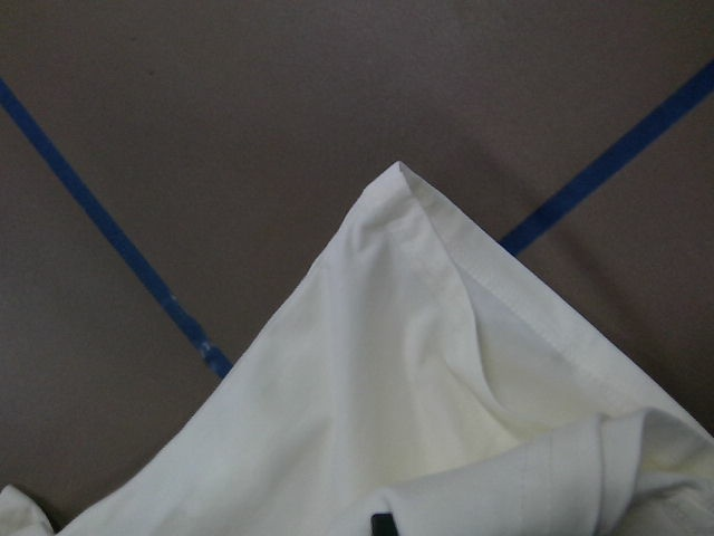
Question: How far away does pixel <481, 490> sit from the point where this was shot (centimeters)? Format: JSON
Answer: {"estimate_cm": 16.2}

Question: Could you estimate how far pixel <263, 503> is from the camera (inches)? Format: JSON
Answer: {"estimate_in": 10.2}

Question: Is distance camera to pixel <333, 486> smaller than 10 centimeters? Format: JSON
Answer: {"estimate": false}

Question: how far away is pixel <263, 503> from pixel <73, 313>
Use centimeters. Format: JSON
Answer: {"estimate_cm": 14.9}

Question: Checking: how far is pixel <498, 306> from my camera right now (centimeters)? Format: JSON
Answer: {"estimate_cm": 22.9}

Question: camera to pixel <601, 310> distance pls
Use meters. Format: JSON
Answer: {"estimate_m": 0.225}

